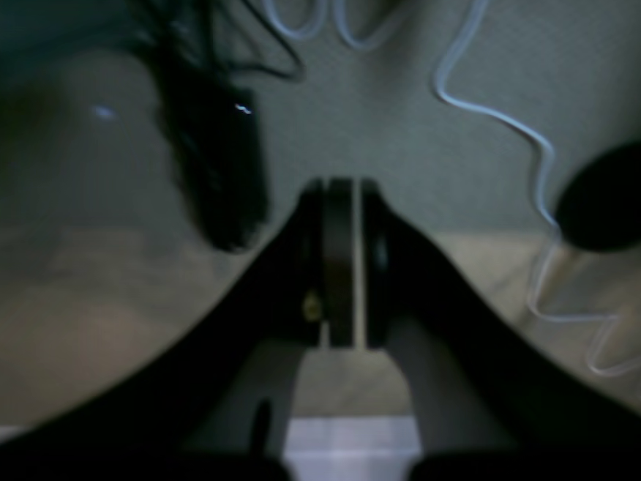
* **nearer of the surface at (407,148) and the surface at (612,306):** the surface at (407,148)
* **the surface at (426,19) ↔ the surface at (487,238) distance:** 34.6 cm
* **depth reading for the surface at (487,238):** 63.8 cm
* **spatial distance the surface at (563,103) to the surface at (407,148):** 21.6 cm
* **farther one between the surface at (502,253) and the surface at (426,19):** the surface at (502,253)
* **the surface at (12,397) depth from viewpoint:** 78.9 cm
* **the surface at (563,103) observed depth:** 51.2 cm
